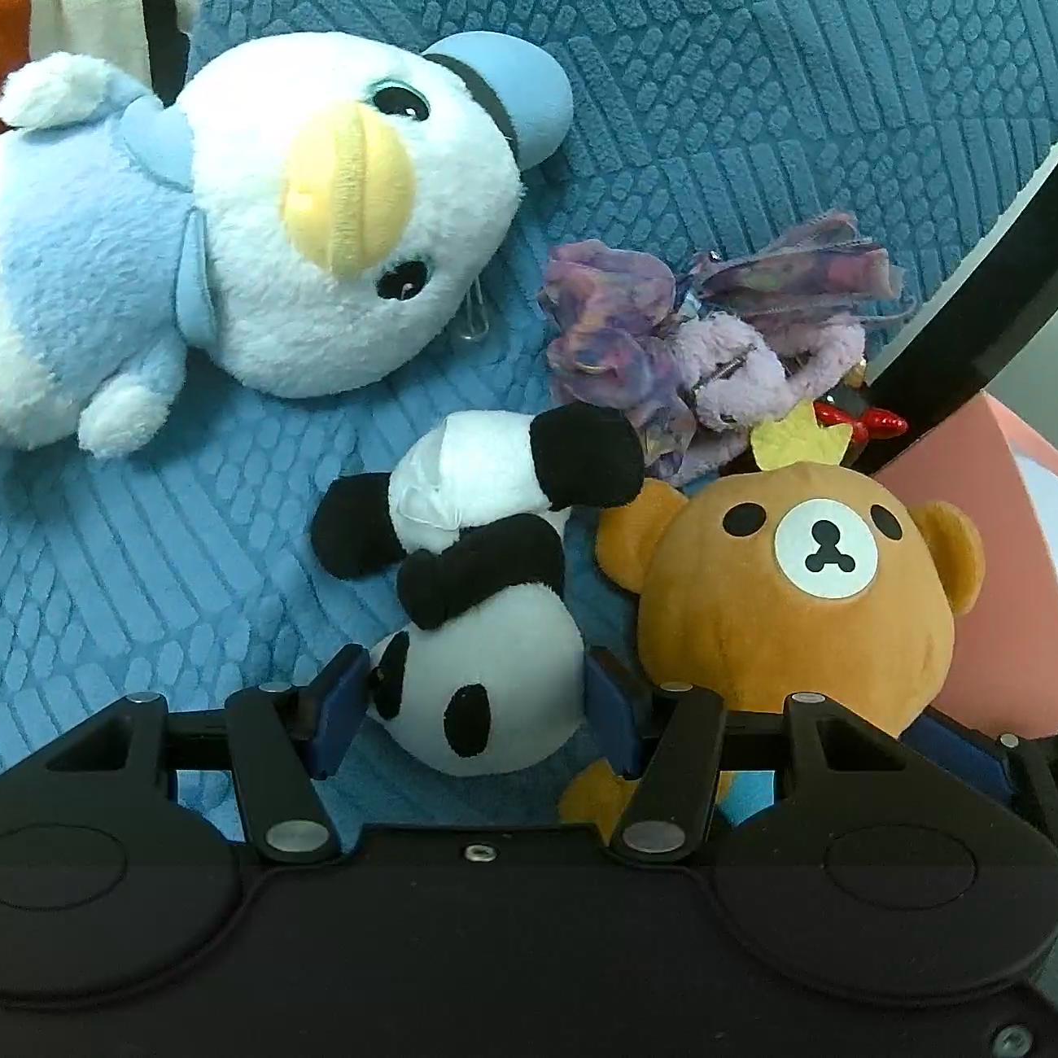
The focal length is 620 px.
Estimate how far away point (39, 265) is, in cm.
12.1
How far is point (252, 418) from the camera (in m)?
0.21
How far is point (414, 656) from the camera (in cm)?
14.8
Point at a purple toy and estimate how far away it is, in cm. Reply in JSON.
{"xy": [714, 354], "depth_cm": 20.1}
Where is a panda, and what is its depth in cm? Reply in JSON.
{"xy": [479, 684], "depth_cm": 14.0}
